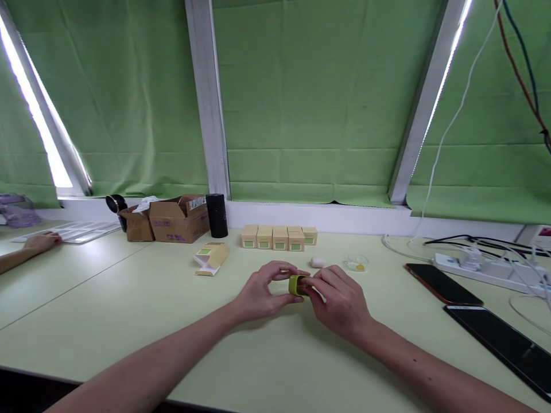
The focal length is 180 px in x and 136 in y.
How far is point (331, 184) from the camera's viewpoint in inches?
32.20

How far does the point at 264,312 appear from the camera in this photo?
0.293 metres

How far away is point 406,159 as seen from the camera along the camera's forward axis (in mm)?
716

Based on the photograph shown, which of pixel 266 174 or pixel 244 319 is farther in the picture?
pixel 266 174

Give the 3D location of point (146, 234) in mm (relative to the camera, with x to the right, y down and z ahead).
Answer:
(-480, 137, 660)

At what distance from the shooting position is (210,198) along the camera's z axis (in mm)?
655

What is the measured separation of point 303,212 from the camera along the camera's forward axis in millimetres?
741

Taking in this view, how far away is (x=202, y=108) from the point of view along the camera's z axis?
0.679 meters

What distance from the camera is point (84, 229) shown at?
77.9 centimetres

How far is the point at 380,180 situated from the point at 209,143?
0.750m

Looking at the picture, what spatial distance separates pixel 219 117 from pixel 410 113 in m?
0.691

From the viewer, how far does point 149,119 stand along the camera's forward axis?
0.728 meters

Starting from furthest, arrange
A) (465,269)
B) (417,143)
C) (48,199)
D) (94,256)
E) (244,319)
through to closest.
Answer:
(48,199)
(417,143)
(94,256)
(465,269)
(244,319)

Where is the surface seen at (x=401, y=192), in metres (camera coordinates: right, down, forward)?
(0.509, -0.076, 0.769)

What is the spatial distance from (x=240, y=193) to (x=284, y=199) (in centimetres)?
21.2

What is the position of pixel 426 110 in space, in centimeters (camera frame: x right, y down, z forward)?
(49.9, -42.3, 62.8)

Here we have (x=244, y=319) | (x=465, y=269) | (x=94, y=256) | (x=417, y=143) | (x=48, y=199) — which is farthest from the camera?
(x=48, y=199)

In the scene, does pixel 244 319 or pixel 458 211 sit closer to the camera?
pixel 244 319

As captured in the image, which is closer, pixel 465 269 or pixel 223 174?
pixel 465 269

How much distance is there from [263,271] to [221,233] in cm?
43.9

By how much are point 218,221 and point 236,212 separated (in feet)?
0.313

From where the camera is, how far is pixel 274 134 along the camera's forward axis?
0.730m

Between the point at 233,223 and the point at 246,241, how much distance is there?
199 mm
